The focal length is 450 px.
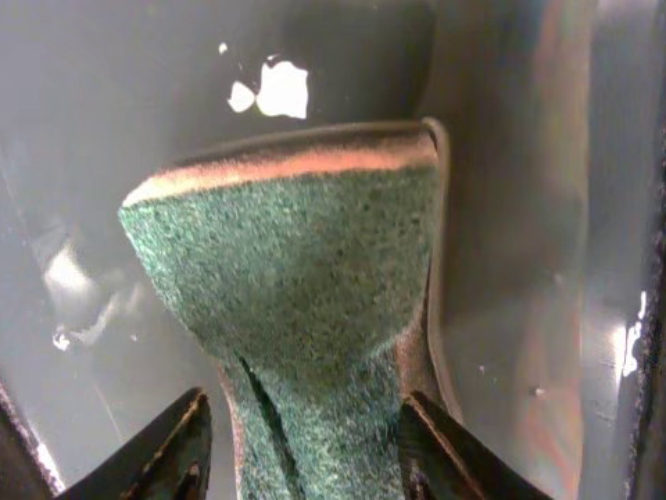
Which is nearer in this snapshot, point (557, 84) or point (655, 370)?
point (557, 84)

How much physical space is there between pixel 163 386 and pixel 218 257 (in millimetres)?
65

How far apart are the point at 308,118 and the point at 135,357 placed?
79 mm

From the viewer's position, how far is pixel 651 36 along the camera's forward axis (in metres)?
0.082

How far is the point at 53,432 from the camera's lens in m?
0.131

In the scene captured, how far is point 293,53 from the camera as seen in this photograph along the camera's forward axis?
0.281ft

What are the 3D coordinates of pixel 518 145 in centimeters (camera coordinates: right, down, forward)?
(3.6, -2.1, 9.0)

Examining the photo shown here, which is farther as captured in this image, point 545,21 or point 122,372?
point 122,372

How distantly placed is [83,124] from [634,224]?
11.7cm

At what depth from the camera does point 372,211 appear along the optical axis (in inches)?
2.83

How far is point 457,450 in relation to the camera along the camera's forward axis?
6.8cm

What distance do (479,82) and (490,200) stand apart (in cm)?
2.4

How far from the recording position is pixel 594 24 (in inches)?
3.21

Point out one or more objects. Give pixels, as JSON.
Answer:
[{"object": "green sponge", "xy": [294, 278]}]

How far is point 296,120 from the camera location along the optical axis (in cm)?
9.1

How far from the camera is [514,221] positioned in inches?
3.81

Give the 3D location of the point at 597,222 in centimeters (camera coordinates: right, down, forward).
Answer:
(5.4, -0.6, 9.6)
